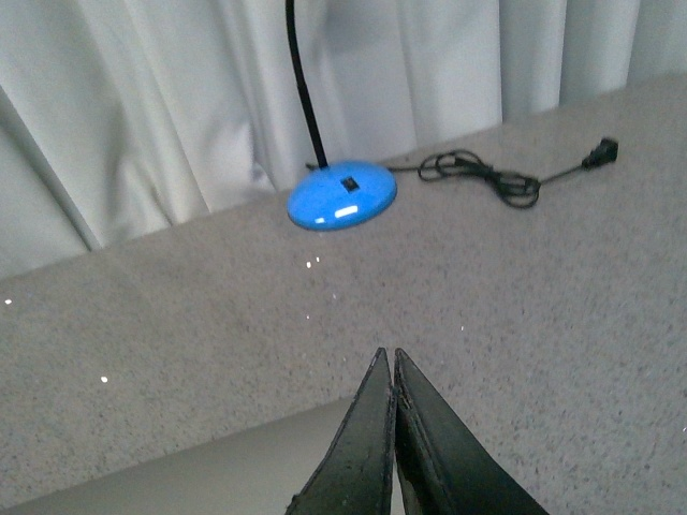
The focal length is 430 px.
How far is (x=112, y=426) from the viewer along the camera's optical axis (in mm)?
342

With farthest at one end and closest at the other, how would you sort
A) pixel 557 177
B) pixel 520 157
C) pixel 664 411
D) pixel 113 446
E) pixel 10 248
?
1. pixel 10 248
2. pixel 520 157
3. pixel 557 177
4. pixel 113 446
5. pixel 664 411

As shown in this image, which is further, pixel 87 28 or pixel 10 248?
pixel 10 248

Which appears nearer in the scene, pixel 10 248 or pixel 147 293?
pixel 147 293

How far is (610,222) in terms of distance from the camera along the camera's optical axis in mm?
390

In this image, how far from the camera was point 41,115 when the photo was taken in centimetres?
47.0

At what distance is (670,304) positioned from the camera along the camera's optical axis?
1.009 feet

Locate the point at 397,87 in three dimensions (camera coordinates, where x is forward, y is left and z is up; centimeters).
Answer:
(55.2, -6.9, 22.7)

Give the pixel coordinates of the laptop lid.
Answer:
(192, 479)

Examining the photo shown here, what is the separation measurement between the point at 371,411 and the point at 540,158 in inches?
20.02

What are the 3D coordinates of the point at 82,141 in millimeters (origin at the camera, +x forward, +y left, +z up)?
(506, 313, 146)

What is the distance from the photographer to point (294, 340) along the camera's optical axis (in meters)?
0.368

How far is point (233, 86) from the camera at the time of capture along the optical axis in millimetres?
507

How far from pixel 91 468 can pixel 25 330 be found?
24.5 centimetres

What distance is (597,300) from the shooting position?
1.064 ft

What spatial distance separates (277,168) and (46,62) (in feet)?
0.910

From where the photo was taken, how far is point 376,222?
48.1cm

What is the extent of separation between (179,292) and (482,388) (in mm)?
327
